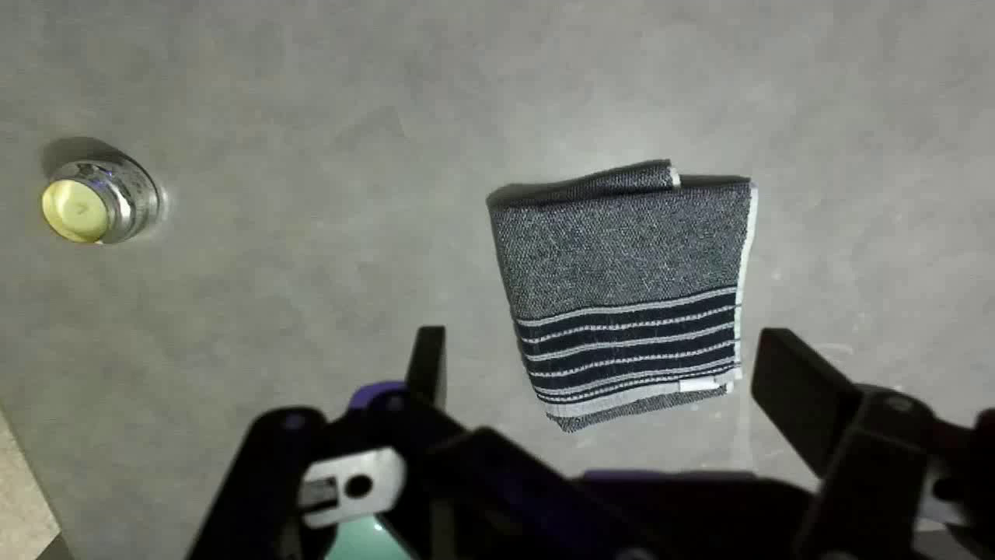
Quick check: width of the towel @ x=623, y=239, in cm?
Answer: 23.5 centimeters
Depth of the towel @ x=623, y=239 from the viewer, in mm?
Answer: 533 millimeters
